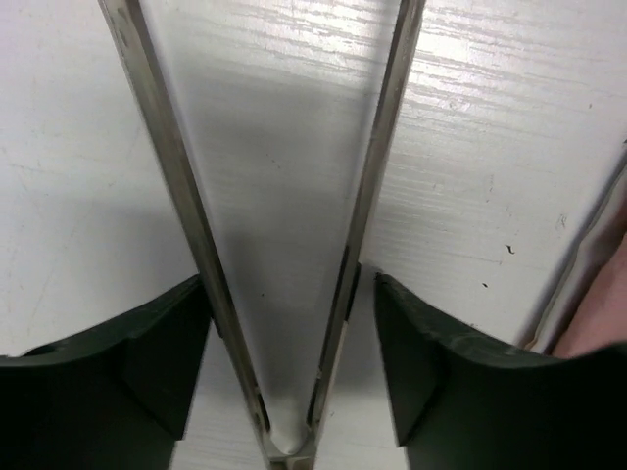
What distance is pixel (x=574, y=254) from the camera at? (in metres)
The depth is 0.144 metres.

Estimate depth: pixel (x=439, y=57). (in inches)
Looks like 4.8 inches.

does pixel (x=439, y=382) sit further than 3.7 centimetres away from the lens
Yes

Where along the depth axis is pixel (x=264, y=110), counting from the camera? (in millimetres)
It's roughly 127 millimetres from the lens.

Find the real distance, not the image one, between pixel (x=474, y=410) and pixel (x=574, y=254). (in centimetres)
~11.4 centimetres

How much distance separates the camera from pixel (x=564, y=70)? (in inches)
Somewhere near 4.9 inches.

